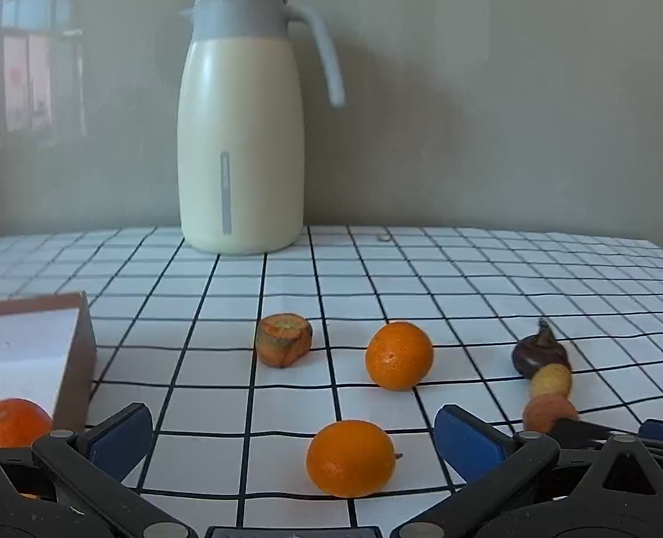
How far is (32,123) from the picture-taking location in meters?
0.448

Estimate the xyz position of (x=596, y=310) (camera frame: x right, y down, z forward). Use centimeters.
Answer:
(24.1, 3.3, 34.0)

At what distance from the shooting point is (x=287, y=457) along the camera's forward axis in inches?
7.31

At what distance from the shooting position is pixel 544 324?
0.817 ft

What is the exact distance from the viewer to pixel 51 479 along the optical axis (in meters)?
0.069

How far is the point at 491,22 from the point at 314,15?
251mm

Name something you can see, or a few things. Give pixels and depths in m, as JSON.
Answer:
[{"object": "jug", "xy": [242, 133], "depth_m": 0.375}, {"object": "checked tablecloth", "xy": [411, 274], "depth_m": 0.393}]

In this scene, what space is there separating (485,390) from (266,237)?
0.255 m

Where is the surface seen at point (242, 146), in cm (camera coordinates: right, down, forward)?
(-7.9, -11.2, 37.8)

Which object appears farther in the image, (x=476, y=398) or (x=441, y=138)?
(x=441, y=138)

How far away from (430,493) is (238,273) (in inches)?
10.31

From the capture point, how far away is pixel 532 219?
561 mm

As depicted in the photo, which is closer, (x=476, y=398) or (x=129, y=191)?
(x=476, y=398)

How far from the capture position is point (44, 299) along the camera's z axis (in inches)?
8.73

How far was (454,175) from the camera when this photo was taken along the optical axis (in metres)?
0.532

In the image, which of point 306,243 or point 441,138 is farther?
point 441,138

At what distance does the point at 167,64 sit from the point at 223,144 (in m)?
0.178

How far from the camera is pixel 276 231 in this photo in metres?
0.423
